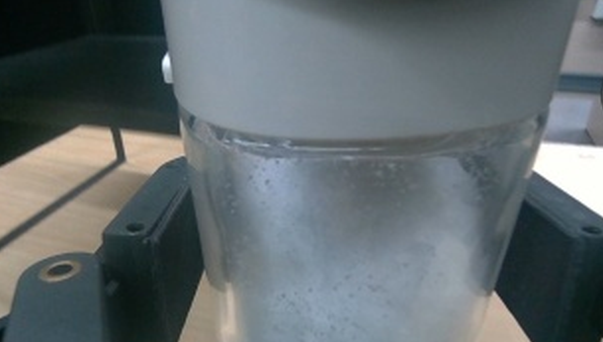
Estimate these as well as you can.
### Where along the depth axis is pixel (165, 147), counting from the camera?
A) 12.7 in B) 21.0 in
B)

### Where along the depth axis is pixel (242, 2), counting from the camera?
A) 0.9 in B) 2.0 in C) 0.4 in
B)

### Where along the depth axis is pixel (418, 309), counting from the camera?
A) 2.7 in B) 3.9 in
A)

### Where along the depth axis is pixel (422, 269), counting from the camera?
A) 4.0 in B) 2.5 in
B)

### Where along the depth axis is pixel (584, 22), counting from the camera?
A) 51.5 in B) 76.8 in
A)

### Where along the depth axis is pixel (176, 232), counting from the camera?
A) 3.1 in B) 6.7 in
A)

